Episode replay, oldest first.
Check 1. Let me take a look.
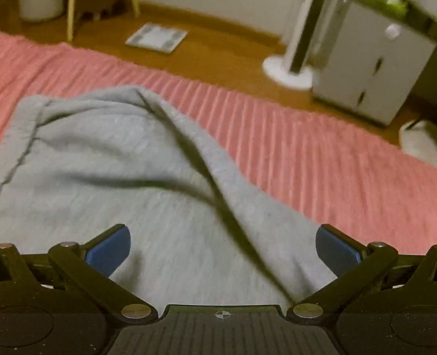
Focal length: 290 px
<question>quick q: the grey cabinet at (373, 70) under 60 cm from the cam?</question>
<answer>No.</answer>
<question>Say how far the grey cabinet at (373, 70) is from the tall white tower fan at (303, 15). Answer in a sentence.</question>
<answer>The direct distance between the grey cabinet at (373, 70) and the tall white tower fan at (303, 15) works out to 38.5 cm.</answer>
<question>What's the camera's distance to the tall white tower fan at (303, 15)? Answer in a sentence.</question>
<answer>The tall white tower fan at (303, 15) lies at roughly 109.7 cm from the camera.</answer>
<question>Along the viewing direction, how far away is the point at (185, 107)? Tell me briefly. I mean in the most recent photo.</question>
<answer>The point at (185, 107) is at a depth of 30.0 cm.</answer>
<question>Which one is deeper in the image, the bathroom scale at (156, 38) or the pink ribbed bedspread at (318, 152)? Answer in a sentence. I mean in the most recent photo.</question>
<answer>Between the pink ribbed bedspread at (318, 152) and the bathroom scale at (156, 38), the greater distance from the camera belongs to the bathroom scale.</answer>
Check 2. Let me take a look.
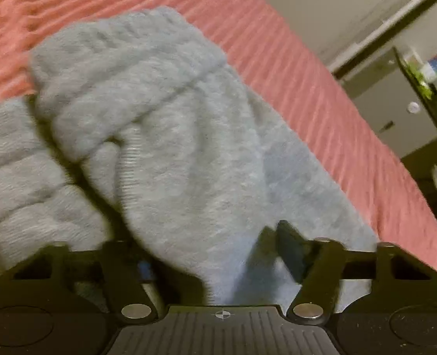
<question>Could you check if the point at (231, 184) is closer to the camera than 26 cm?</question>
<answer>Yes.</answer>
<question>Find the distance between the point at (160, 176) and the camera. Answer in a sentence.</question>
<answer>Measured from the camera, the point at (160, 176) is 11.4 cm away.</answer>
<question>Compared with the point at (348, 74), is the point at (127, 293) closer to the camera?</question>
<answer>Yes.</answer>
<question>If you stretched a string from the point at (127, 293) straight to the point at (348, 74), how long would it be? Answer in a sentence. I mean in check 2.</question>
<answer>The straight-line distance between the point at (127, 293) and the point at (348, 74) is 148.3 cm.</answer>
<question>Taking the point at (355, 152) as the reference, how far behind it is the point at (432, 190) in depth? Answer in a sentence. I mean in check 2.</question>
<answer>The camera's distance to the point at (432, 190) is greater than its distance to the point at (355, 152) by 90.6 cm.</answer>
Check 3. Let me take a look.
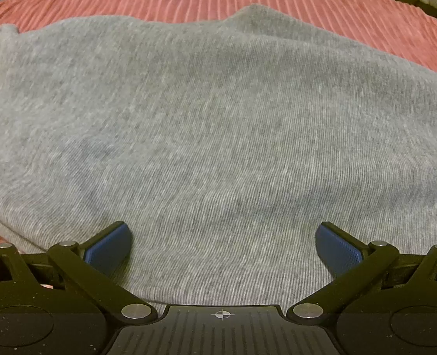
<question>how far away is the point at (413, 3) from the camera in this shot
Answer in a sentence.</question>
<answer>Measured from the camera, the point at (413, 3) is 98.1 cm away.</answer>
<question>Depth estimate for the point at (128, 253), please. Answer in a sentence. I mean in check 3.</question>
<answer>The estimated depth of the point at (128, 253) from the camera is 13.6 cm.</answer>
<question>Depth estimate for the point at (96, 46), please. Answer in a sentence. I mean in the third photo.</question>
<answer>The estimated depth of the point at (96, 46) from the camera is 21.3 cm.</answer>
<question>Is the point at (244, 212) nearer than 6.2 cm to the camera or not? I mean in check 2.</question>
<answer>No.</answer>
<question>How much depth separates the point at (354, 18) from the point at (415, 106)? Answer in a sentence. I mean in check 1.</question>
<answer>Taking the point at (354, 18) as the reference, the point at (415, 106) is farther away by 37.0 cm.</answer>
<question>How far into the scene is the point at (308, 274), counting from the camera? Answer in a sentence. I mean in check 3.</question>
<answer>From where the picture was taken, the point at (308, 274) is about 13.0 cm away.</answer>
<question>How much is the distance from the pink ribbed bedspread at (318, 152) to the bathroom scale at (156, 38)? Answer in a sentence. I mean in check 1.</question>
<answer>The estimated distance from the bathroom scale at (156, 38) to the pink ribbed bedspread at (318, 152) is 129.2 cm.</answer>
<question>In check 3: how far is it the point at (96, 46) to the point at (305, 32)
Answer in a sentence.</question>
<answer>From the point at (96, 46) to the point at (305, 32) it is 18.1 cm.</answer>
